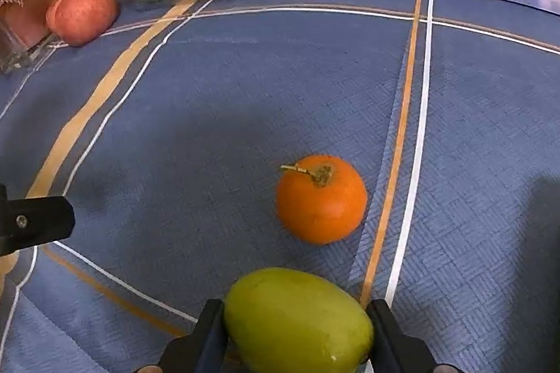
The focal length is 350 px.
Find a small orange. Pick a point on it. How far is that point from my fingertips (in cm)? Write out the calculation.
Where the fingertips would meet: at (296, 313), depth ≈ 12.9 cm
Small orange: at (321, 198), depth ≈ 12.7 cm
Ahead = object depth − fingertip depth = 12.7 − 12.9 = -0.2 cm
Right of the fingertips ≈ 0.9 cm
Down from the fingertips ≈ -4.4 cm
Straight-line distance = √(ahead² + right² + down²) = √((-0.2)² + 0.9² + (-4.4)²) = 4.5 cm
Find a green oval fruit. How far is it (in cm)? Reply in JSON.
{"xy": [297, 330], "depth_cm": 9.4}
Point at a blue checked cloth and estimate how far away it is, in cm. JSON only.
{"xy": [180, 124], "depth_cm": 19.5}
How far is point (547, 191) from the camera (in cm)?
13.2
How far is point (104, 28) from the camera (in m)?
0.31
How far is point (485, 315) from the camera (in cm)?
11.8
